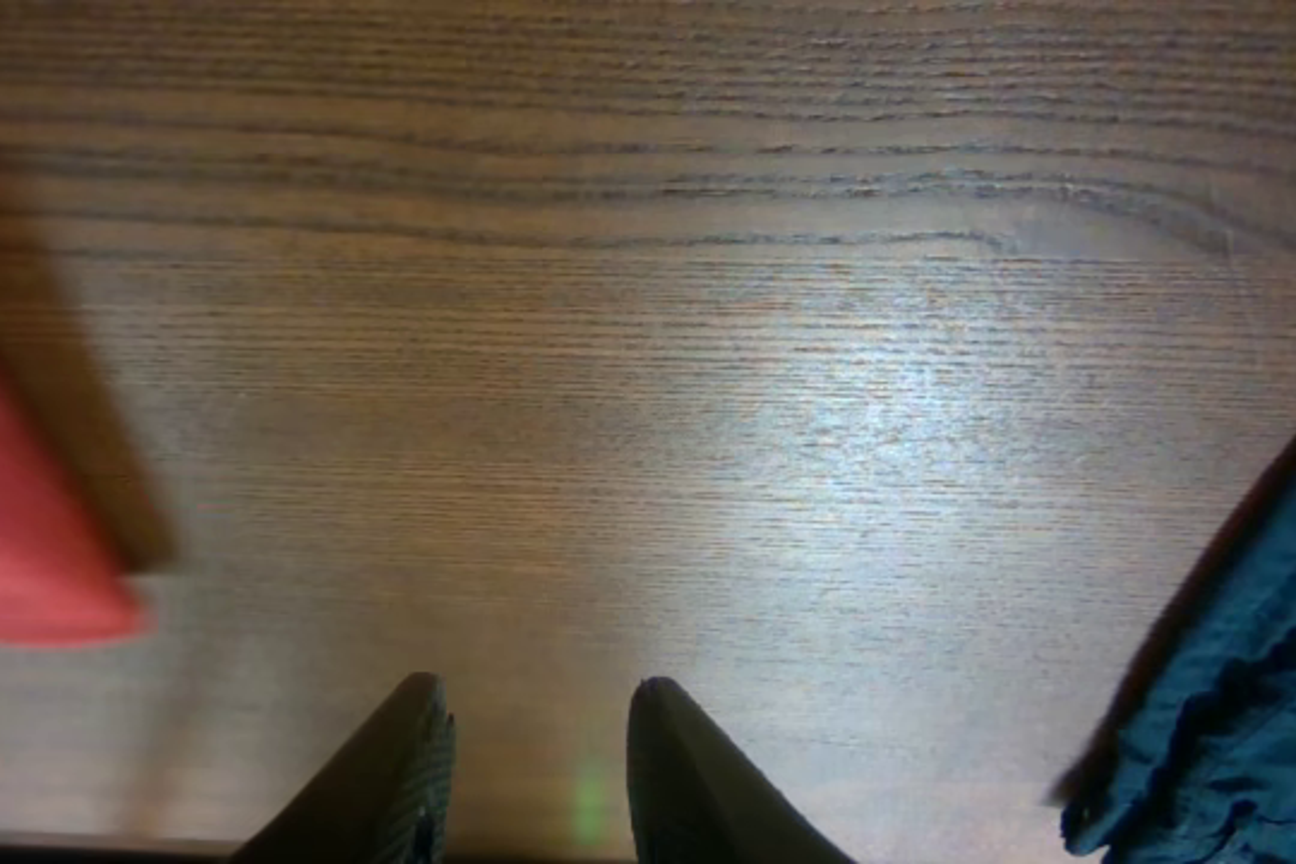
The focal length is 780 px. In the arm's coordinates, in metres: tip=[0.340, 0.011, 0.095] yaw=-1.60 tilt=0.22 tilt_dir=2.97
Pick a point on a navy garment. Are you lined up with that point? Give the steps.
Navy garment: pixel (1201, 800)
Going straight down, the gripper lands at: (553, 308)
Error right in the image ≈ 0.217 m
Error up in the image ≈ -0.165 m
Image right, in the arm's axes = (cos(yaw), sin(yaw)) = (cos(-1.60), sin(-1.60)) = (-0.029, -1.000)
Image up, in the arm's axes = (-sin(yaw), cos(yaw)) = (1.000, -0.029)
Move = error right × image right + error up × image up = 0.217 × (-0.029, -1.000) + (-0.165) × (1.000, -0.029) = (-0.171, -0.212) m
New position = tip + move = (0.340, 0.011) + (-0.171, -0.212) = (0.169, -0.201) m
Length of the move = √((-0.171)² + (-0.212)²) = 0.272 m
Lined up (within 0.02 m)? 0.272 ≥ 0.02, so no
